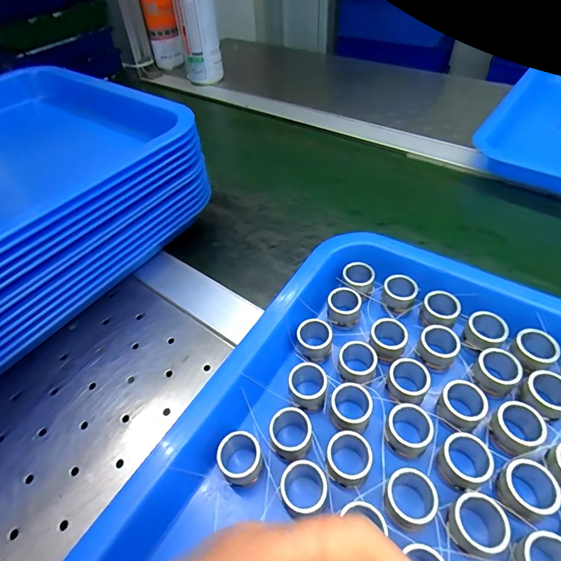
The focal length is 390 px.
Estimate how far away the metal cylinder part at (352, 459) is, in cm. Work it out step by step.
Edges: (349, 430), (349, 487)
Actual size ≈ 3.3 cm
Apparent size = 487 - 430 = 57 px
Depth = focal length * actual size / apparent size = 390 * 3.3 / 57 = 22.6 cm
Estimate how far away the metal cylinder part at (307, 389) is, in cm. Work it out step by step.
Edges: (307, 362), (307, 410)
Actual size ≈ 3.2 cm
Apparent size = 410 - 362 = 48 px
Depth = focal length * actual size / apparent size = 390 * 3.2 / 48 = 26.0 cm
